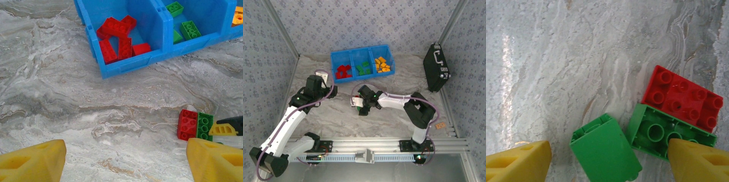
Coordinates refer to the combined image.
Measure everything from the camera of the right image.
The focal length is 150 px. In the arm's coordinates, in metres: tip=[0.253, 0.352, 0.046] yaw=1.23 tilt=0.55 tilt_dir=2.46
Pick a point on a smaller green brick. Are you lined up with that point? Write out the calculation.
Smaller green brick: pixel (603, 151)
Spot straight below the gripper: (609, 147)
Offset right in the picture ≈ -0.003 m
Offset up in the picture ≈ -0.002 m
Picture right, in the arm's axes = (cos(yaw), sin(yaw)) = (cos(1.23), sin(1.23)) = (0.334, 0.942)
Picture up, in the arm's axes = (-sin(yaw), cos(yaw)) = (-0.942, 0.334)
Move = offset right × picture right + offset up × picture up = -0.003 × (0.334, 0.942) + (-0.002) × (-0.942, 0.334) = (0.001, -0.003) m
Goal = tip + move = (0.253, 0.352) + (0.001, -0.003) = (0.254, 0.349) m
Length of the move = √(0.001² + (-0.003)²) = 0.003 m
Lined up (within 0.02 m)? 0.003 < 0.02, so yes
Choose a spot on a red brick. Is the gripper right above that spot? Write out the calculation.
Red brick: pixel (683, 98)
Spot straight below the gripper: (609, 147)
Offset right in the picture ≈ 0.060 m
Offset up in the picture ≈ 0.030 m
Picture right, in the arm's axes = (cos(yaw), sin(yaw)) = (cos(1.23), sin(1.23)) = (0.334, 0.942)
Picture up, in the arm's axes = (-sin(yaw), cos(yaw)) = (-0.942, 0.334)
Move = offset right × picture right + offset up × picture up = 0.060 × (0.334, 0.942) + 0.030 × (-0.942, 0.334) = (-0.008, 0.067) m
Goal = tip + move = (0.253, 0.352) + (-0.008, 0.067) = (0.245, 0.419) m
Length of the move = √((-0.008)² + 0.067²) = 0.067 m
Lined up (within 0.02 m)? 0.067 ≥ 0.02, so no
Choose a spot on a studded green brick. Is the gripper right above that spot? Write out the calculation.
Studded green brick: pixel (657, 133)
Spot straight below the gripper: (609, 147)
Offset right in the picture ≈ 0.038 m
Offset up in the picture ≈ 0.005 m
Picture right, in the arm's axes = (cos(yaw), sin(yaw)) = (cos(1.23), sin(1.23)) = (0.334, 0.942)
Picture up, in the arm's axes = (-sin(yaw), cos(yaw)) = (-0.942, 0.334)
Move = offset right × picture right + offset up × picture up = 0.038 × (0.334, 0.942) + 0.005 × (-0.942, 0.334) = (0.008, 0.037) m
Goal = tip + move = (0.253, 0.352) + (0.008, 0.037) = (0.261, 0.389) m
Length of the move = √(0.008² + 0.037²) = 0.038 m
Lined up (within 0.02 m)? 0.038 ≥ 0.02, so no
